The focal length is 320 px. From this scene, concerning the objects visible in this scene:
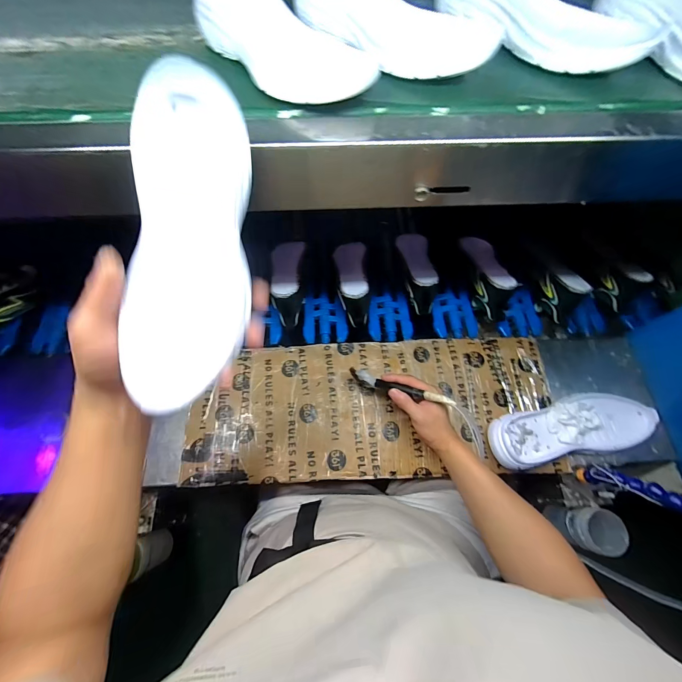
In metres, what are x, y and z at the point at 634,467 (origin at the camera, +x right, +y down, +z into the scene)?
(0.638, 0.277, 0.692)

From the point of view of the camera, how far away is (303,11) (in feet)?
1.15

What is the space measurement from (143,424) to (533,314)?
744 mm

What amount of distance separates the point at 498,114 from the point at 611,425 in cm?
54.7

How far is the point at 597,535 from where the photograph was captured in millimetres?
557

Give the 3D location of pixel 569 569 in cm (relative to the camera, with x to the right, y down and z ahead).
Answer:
(26.3, 26.5, 36.5)

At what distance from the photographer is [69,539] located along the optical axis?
26.3 centimetres

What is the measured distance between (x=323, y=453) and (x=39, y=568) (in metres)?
0.36

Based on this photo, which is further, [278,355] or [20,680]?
[278,355]

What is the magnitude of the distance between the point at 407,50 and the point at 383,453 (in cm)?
53.7

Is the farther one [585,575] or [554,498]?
[554,498]

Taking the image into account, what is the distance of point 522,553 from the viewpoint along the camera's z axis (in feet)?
1.30

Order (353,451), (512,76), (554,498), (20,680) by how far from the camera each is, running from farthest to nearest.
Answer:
(554,498) → (353,451) → (512,76) → (20,680)

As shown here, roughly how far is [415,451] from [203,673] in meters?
0.40

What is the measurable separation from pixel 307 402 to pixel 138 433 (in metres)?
0.31

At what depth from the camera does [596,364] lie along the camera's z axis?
62.9 centimetres

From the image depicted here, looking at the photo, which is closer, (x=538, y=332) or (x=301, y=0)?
(x=301, y=0)

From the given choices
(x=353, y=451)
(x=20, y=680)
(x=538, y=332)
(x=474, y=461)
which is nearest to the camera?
(x=20, y=680)

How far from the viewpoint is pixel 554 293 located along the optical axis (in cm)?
65.4

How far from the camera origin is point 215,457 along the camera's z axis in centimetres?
53.6

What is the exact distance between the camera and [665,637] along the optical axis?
23.37 inches

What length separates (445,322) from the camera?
685 mm

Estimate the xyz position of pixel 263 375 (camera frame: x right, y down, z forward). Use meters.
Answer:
(-0.145, 0.066, 0.592)
